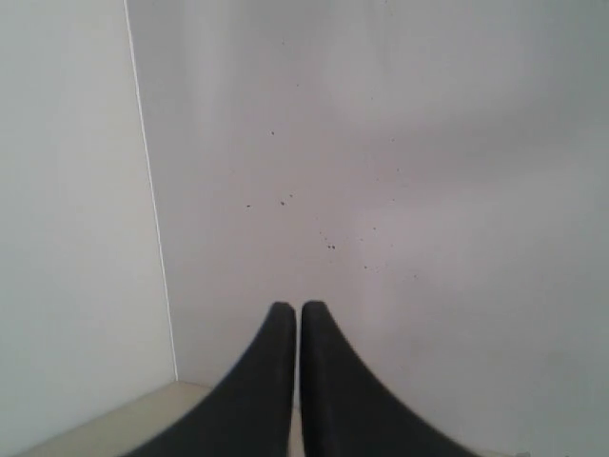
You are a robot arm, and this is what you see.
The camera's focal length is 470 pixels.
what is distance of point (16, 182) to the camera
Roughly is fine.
35 inches, roughly.
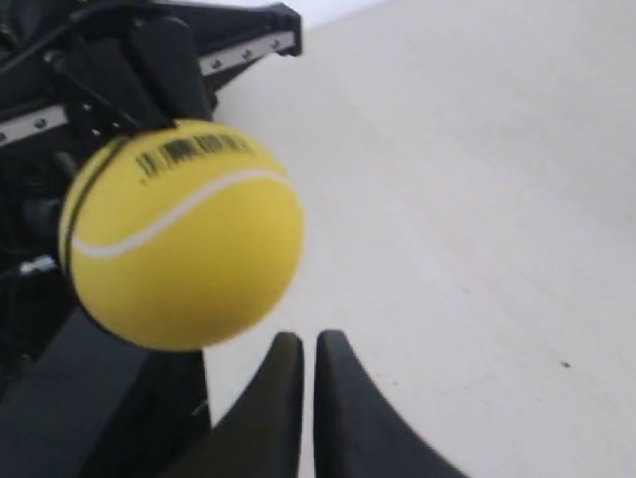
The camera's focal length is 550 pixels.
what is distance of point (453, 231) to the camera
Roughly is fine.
17 inches, roughly.
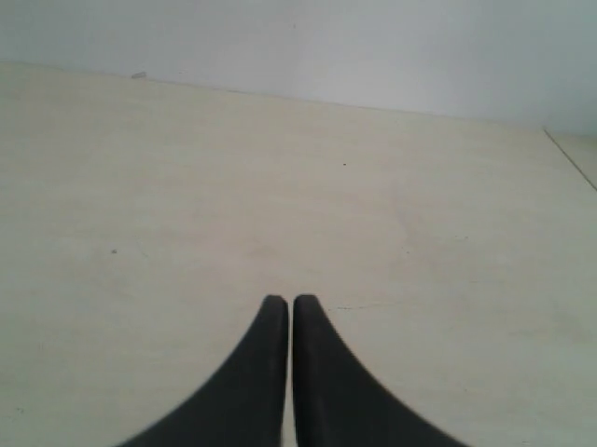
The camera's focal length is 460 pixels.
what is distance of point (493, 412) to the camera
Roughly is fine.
11 inches, roughly.
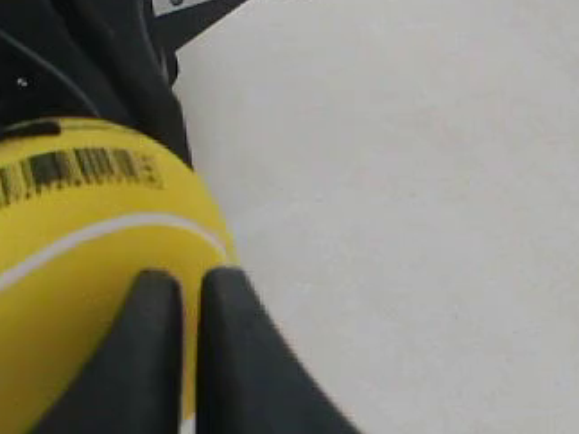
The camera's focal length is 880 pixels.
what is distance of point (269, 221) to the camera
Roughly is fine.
22 inches, roughly.
